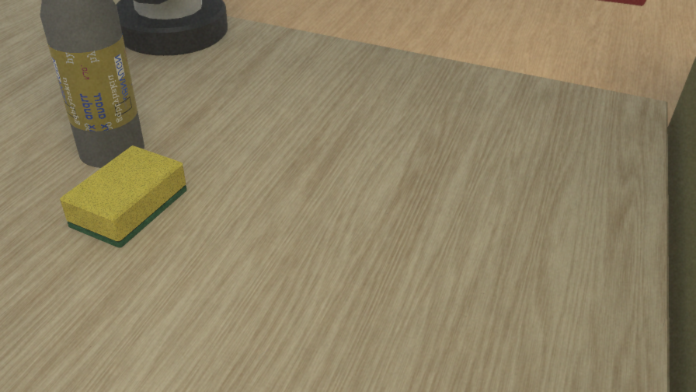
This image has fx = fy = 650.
Q1. Can you tell if the spot at [394, 74] is closer to the camera than the spot at [91, 115]?
A1. no

Q2. how far away is the sponge at [124, 196] from the camera in this shot
Round it.
A2. ~0.52m

Q3. How far back from the lens is the spot at [403, 89]? Round it.
A3. ~0.73m

Q4. Distance of the spot at [403, 89] relative to the sponge at [124, 196]? Round it.
A4. ~0.34m

Q5. Could you tell me how far apart the spot at [91, 115] and the spot at [394, 74] really are? Round it.
A5. ~0.35m

